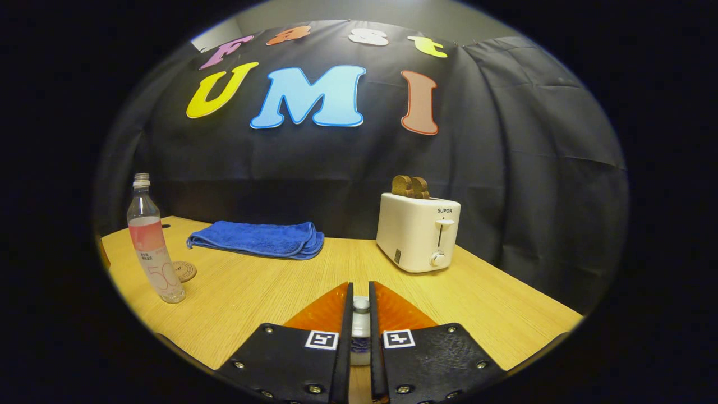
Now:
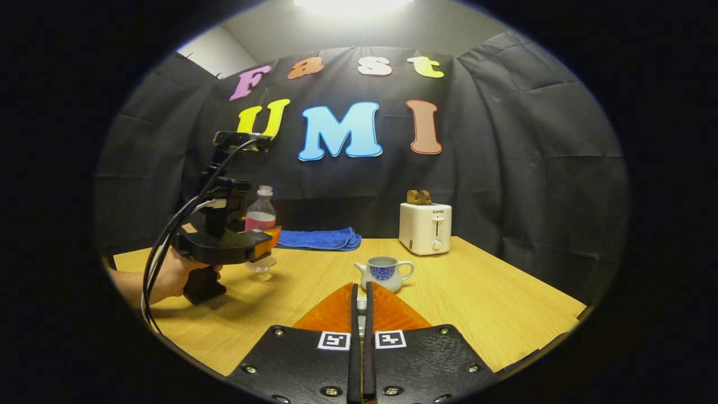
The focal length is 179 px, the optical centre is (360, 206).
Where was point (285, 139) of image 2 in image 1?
[240, 104]
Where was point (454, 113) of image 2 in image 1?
[454, 94]
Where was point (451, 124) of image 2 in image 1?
[451, 105]
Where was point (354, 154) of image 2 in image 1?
[324, 122]
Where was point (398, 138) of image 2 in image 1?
[385, 110]
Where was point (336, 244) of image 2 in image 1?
[286, 249]
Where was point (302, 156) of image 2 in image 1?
[255, 122]
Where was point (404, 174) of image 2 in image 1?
[387, 155]
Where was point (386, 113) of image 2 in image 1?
[373, 80]
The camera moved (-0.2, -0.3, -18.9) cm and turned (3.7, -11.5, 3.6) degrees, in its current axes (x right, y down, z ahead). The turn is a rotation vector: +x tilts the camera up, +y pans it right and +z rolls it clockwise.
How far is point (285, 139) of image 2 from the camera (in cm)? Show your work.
Same point in image 1: (240, 104)
Lens distortion: too large to triangulate
Estimated depth ~ 67.8 cm
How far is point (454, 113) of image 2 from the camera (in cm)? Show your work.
Same point in image 1: (454, 94)
Lens distortion: too large to triangulate
Estimated depth ~ 62.2 cm
